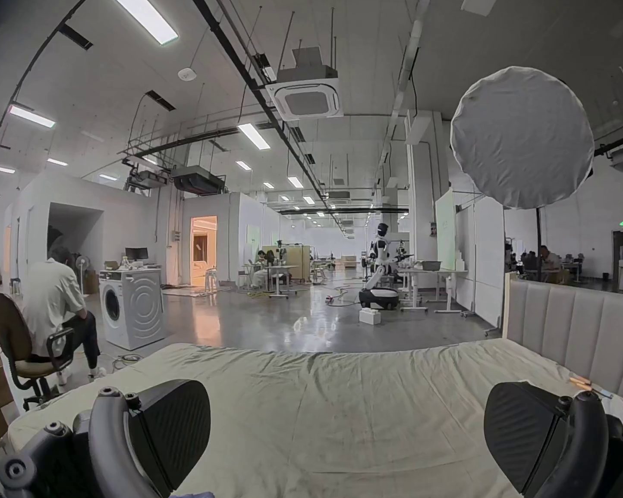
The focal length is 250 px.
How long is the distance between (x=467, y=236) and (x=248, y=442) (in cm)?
415.8

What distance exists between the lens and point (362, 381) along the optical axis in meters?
0.845

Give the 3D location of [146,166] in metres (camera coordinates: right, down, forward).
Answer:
(-5.055, -2.504, 6.170)

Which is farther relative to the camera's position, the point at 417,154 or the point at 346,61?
the point at 417,154

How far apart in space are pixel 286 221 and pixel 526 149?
304.89 inches

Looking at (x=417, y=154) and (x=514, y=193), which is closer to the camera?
(x=514, y=193)

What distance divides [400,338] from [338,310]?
1818 mm

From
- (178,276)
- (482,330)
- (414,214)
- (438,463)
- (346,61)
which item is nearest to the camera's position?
(438,463)

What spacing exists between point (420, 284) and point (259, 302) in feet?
12.768

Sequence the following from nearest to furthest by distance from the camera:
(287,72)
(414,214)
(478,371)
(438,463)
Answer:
1. (438,463)
2. (478,371)
3. (287,72)
4. (414,214)

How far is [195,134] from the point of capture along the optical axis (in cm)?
694.0

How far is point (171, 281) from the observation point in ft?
23.414

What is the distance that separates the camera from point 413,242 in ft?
19.741

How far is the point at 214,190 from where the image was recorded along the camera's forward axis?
7601 millimetres

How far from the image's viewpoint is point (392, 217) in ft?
25.986

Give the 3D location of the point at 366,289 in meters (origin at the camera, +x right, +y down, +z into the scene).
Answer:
(0.983, 0.733, 4.258)

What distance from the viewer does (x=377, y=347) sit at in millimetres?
2388

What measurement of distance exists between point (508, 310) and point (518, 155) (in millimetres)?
871

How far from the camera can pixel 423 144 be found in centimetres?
601.6

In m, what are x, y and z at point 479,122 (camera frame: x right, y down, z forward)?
(0.858, -0.702, 0.986)

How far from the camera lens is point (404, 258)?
412.1cm

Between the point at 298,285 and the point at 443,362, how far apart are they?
269.02 inches

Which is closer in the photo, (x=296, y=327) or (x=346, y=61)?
(x=296, y=327)
